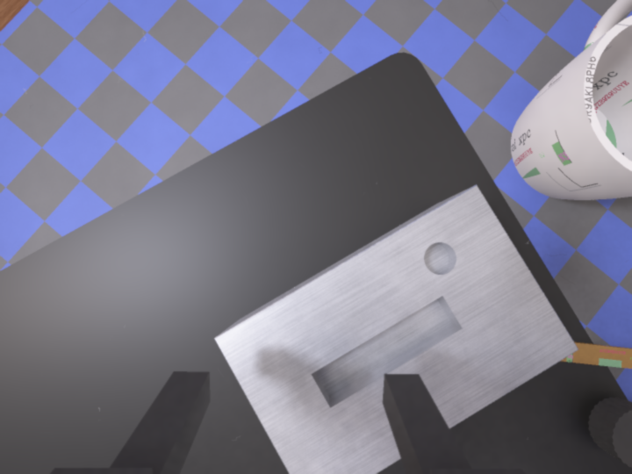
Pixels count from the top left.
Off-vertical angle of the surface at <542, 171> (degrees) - 7°
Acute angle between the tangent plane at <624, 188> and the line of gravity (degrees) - 1°
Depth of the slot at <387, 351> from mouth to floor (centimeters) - 1.5 cm
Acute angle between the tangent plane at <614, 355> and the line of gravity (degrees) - 90°
